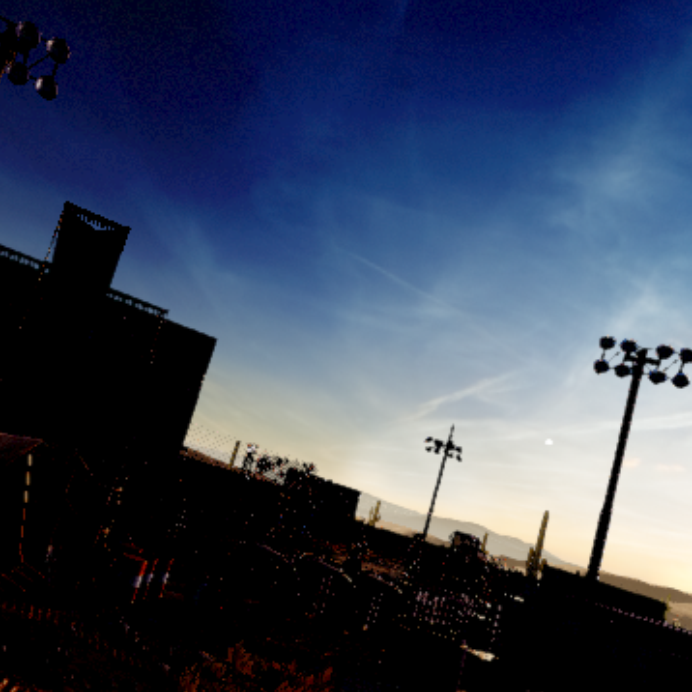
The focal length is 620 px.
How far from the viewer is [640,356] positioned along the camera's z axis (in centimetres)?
2269

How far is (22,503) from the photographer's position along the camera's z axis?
9898mm

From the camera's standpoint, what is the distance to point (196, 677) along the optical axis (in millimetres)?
8818

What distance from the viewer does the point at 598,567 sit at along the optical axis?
21102 millimetres

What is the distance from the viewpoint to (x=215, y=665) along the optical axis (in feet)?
31.2

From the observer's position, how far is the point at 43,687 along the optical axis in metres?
7.00
